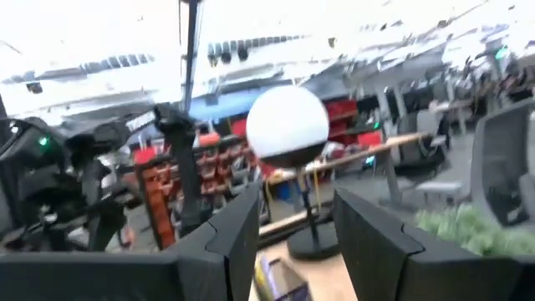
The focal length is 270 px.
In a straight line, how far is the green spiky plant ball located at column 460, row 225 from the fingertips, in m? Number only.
0.298

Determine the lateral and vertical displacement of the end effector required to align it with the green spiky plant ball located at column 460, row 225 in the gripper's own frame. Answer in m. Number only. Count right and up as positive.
(0.211, -0.131)

